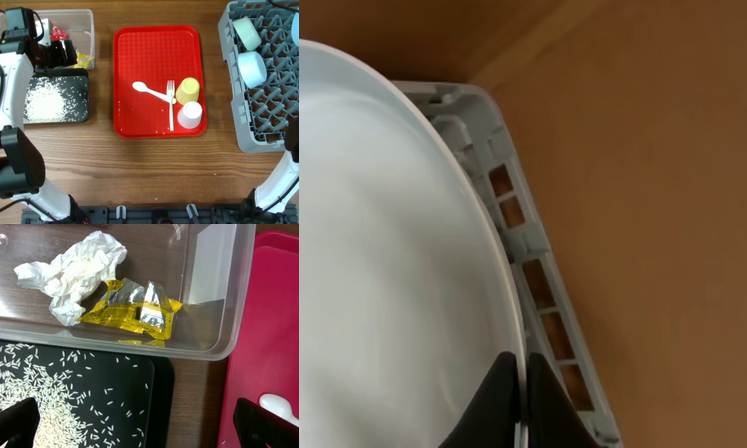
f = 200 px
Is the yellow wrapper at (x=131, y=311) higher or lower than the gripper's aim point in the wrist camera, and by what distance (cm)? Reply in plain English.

Target offset 0.8 cm up.

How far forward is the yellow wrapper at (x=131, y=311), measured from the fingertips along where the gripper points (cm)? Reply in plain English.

11.4 cm forward.

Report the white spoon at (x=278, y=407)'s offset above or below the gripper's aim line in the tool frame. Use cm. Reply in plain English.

A correction of 13.3 cm down.

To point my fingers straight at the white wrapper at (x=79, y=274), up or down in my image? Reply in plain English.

Go up to aim at the white wrapper at (x=79, y=274).

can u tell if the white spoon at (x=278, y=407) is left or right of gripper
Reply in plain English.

Looks like right.

